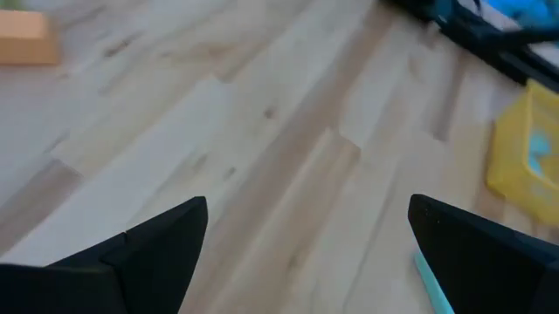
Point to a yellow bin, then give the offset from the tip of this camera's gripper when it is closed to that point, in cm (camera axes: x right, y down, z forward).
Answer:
[524, 157], offset (23.5, -2.2, 17.3)

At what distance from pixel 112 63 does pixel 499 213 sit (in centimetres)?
43.3

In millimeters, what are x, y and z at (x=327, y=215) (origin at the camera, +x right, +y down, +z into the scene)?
(40, 50, 256)

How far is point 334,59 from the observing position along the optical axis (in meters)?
0.35

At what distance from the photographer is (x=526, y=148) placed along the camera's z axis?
0.947 feet

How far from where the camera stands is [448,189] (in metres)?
0.31

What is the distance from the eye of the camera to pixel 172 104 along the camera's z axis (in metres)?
0.26

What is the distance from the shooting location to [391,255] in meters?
0.26

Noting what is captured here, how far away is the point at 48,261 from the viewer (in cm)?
18.6

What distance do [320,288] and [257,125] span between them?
157 mm

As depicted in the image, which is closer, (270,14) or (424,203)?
(424,203)

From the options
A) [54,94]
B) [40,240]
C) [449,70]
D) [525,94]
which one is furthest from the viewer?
[449,70]

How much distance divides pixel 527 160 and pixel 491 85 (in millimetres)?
195

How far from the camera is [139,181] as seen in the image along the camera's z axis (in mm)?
224

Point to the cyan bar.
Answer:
(428, 275)

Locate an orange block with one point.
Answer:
(22, 39)

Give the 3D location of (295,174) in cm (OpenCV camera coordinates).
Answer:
(1.2, 1.4, 26.5)

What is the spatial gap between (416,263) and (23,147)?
0.34 m

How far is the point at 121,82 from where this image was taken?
258 millimetres

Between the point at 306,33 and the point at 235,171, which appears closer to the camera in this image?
the point at 235,171
